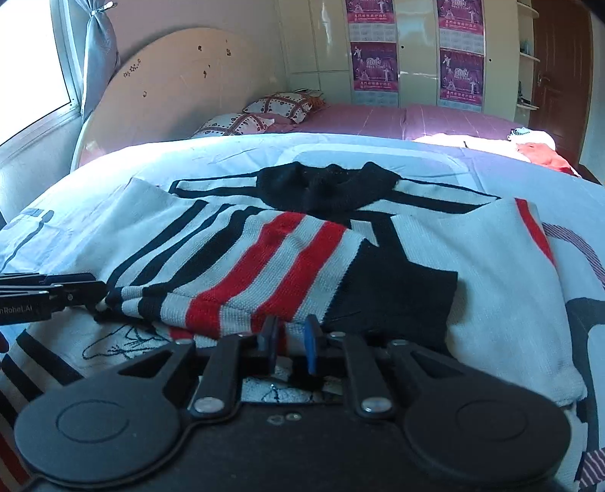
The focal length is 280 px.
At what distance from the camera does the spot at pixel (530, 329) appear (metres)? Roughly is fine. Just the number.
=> 0.14
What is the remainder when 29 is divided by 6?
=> The remainder is 5, because 6 times 4 is 24 and 29 minus 24 is 5.
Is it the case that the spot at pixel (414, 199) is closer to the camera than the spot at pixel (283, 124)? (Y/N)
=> Y
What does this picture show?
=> A black gripper faces a white knit garment with black and red stripes lying on a bed, with a headboard, pillows, a pink bedspread and posters on cupboard doors in the background.
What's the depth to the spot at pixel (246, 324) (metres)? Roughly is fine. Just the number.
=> 0.16
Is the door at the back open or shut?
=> It looks shut
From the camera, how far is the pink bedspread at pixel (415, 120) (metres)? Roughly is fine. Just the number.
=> 1.36
